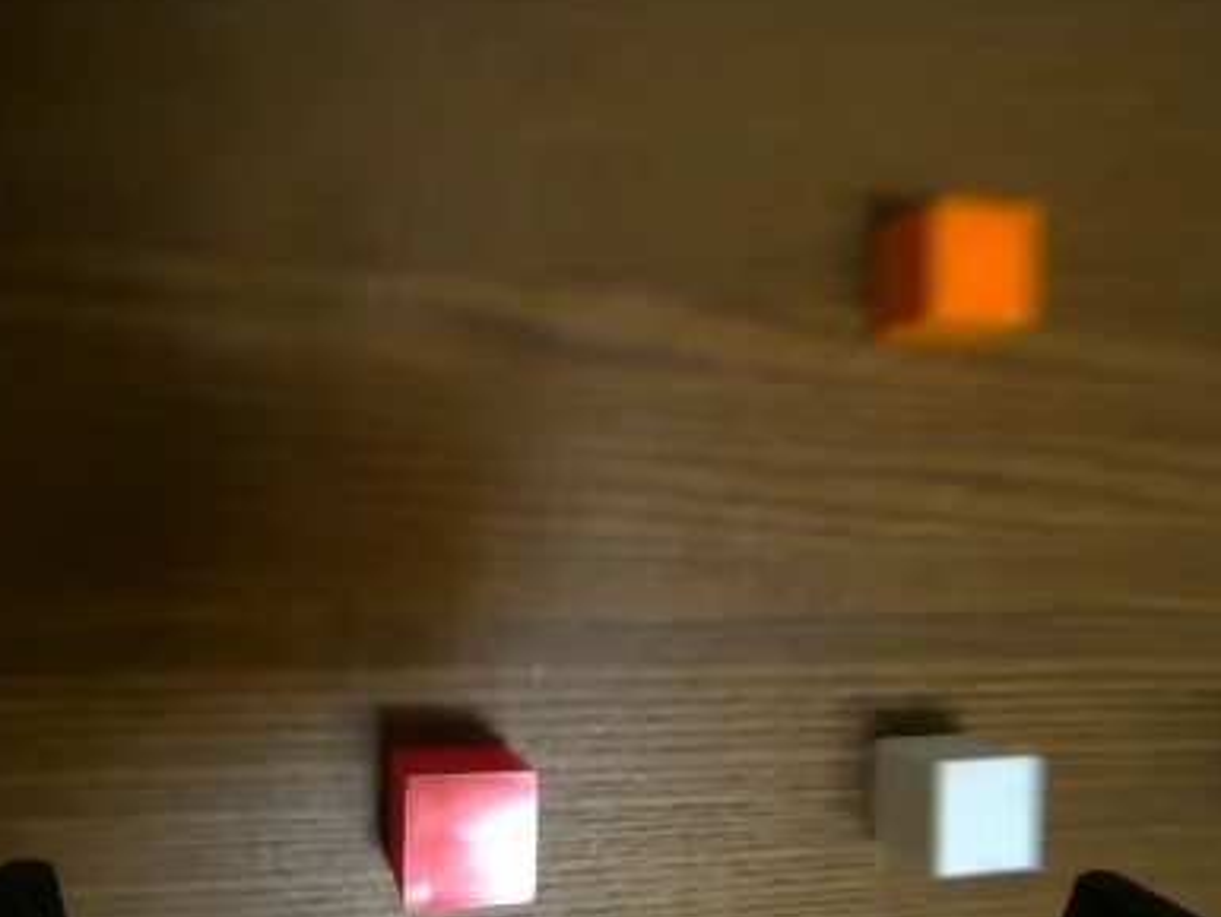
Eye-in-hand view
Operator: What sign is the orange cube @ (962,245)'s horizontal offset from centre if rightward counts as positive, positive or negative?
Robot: positive
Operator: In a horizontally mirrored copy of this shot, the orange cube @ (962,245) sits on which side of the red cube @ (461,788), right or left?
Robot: left
